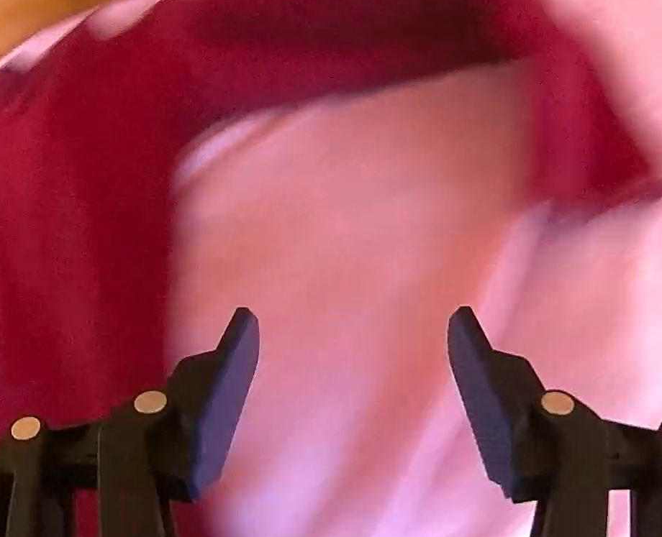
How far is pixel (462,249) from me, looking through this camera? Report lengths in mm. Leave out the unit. 190
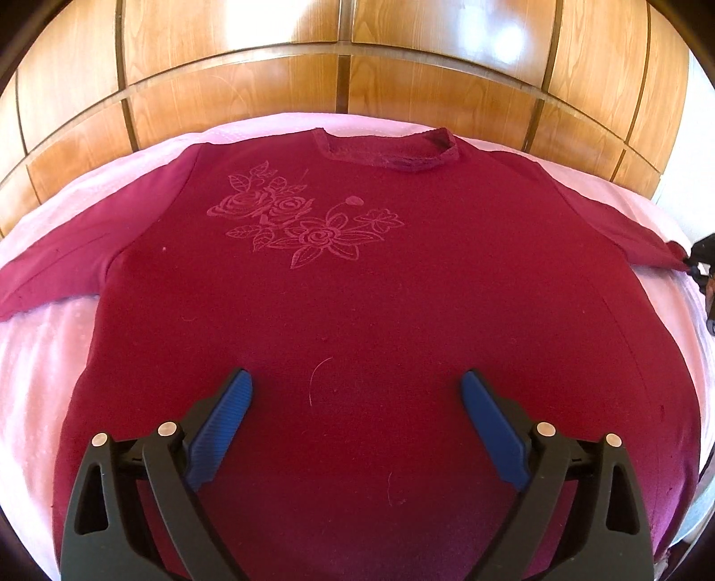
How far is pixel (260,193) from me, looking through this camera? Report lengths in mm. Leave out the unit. 181
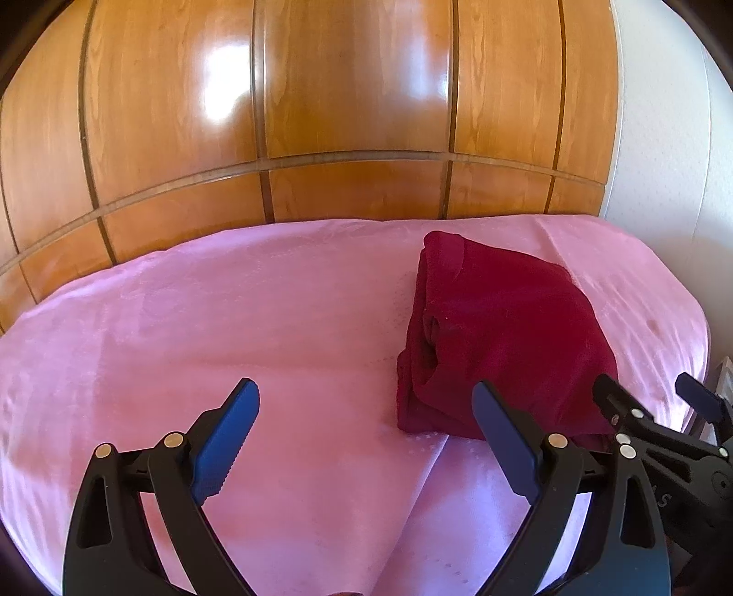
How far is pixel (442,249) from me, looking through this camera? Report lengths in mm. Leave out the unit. 281
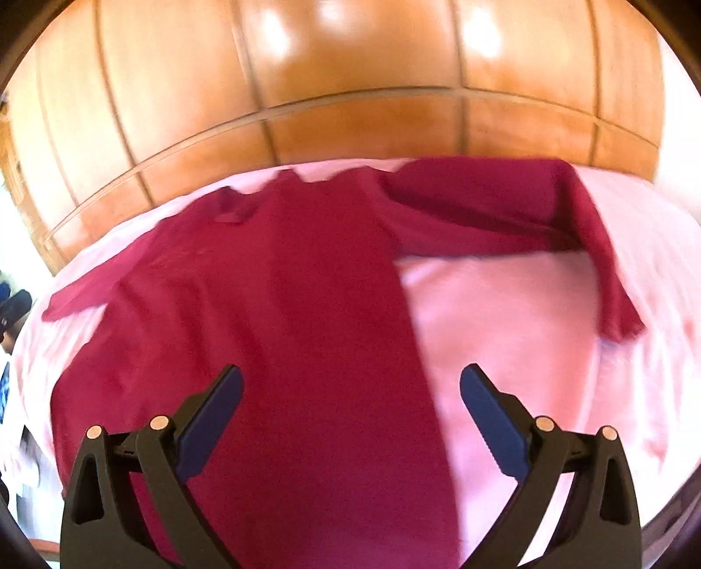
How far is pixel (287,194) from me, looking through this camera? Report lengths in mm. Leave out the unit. 342
